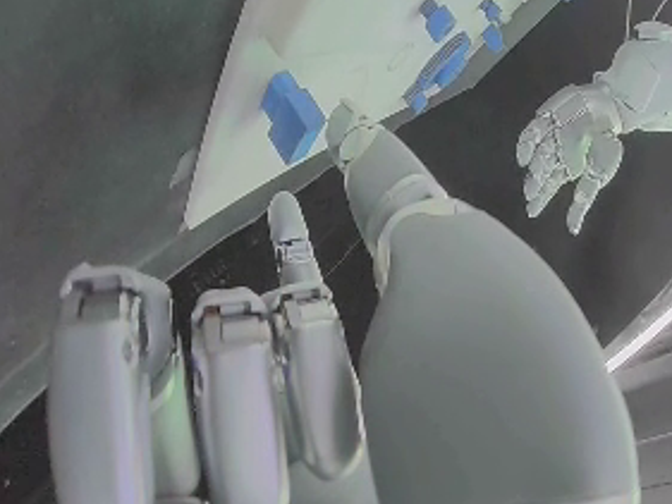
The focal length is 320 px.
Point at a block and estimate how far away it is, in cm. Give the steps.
Position in the image: (295, 118)
Endpoints: (270, 129), (312, 101)
Apparent size = sqrt((312 - 270)^2 + (129 - 101)^2) = 50 px
Real size ≈ 1.9 cm
Depth = focal length * real size / apparent size = 320 * 1.9 / 50 = 12.2 cm
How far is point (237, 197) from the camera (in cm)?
19.7
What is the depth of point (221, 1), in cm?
7.0
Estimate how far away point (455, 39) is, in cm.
25.6
